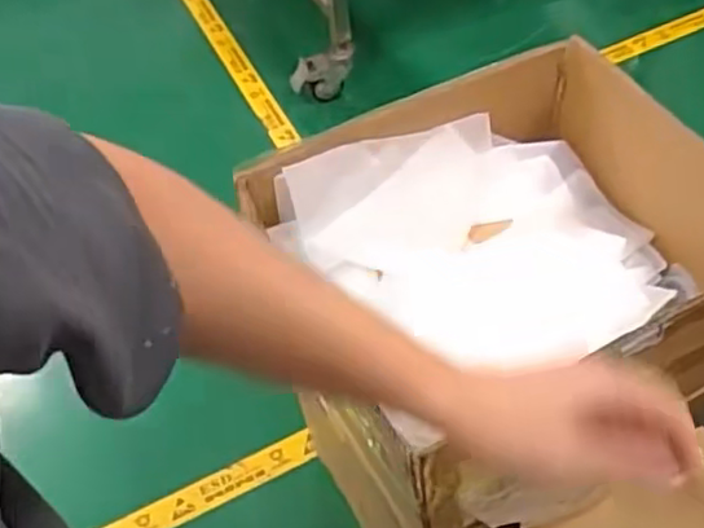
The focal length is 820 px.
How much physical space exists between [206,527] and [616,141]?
74.3 cm

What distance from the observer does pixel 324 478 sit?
3.700ft

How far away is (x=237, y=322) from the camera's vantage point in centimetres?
39.3

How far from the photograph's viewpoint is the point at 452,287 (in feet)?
2.847

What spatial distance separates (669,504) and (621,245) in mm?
267

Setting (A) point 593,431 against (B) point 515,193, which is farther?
(B) point 515,193

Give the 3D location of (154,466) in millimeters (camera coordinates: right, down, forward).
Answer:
(-275, 285, 1157)

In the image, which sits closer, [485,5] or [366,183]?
[366,183]

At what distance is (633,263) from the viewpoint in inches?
33.35

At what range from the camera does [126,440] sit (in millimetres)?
1139

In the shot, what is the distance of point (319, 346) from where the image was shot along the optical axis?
1.306 ft

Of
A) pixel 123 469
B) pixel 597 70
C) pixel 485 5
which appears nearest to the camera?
pixel 597 70

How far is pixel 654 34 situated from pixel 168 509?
1.374m

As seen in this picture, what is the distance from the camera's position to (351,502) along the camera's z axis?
107.1 centimetres

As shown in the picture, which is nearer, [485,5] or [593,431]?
[593,431]

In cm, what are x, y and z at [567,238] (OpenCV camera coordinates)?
(23.0, -2.7, 85.6)

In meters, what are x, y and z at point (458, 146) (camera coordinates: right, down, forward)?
(0.113, -0.122, 0.856)

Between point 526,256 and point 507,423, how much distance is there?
0.475 meters

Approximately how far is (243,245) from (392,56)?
1738mm

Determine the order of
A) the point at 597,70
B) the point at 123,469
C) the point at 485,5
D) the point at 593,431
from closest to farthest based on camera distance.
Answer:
1. the point at 593,431
2. the point at 597,70
3. the point at 123,469
4. the point at 485,5

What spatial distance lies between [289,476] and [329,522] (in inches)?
4.22

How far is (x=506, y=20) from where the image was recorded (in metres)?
2.067

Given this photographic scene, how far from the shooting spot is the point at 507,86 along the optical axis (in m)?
0.870
